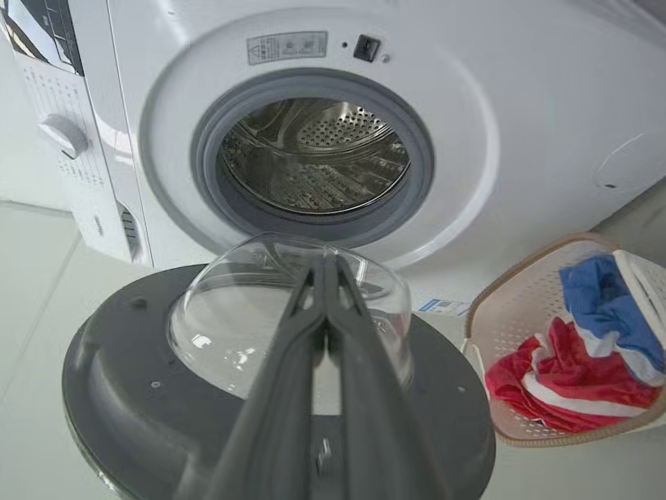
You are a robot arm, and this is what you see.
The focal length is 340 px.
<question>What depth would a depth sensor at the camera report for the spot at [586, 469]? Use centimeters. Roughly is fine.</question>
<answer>approximately 53 cm</answer>
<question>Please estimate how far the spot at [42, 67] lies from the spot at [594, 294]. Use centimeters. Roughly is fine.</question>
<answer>approximately 70 cm</answer>
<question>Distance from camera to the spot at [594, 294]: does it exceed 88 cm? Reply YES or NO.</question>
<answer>NO</answer>
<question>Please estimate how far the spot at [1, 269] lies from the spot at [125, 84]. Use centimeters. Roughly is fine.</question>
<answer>approximately 131 cm</answer>
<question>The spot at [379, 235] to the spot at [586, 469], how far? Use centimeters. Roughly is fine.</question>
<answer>approximately 49 cm</answer>
